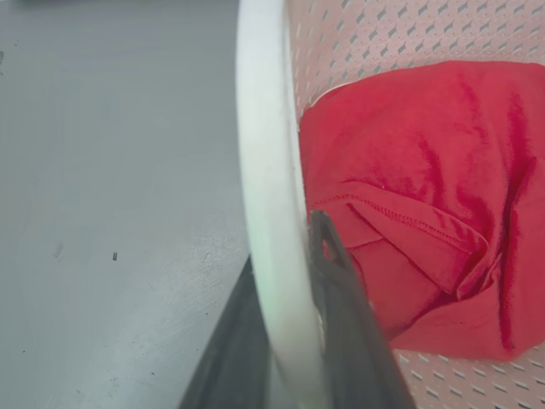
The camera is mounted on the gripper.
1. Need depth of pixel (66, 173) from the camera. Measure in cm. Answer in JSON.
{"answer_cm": 45.5}
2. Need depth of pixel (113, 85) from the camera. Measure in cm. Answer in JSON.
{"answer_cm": 46.9}
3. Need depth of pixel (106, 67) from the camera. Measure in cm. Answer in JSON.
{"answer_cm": 47.2}
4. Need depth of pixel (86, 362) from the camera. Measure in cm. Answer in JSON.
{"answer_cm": 41.8}
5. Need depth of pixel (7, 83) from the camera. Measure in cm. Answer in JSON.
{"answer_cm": 47.0}
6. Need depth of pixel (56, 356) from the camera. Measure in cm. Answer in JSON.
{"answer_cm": 42.0}
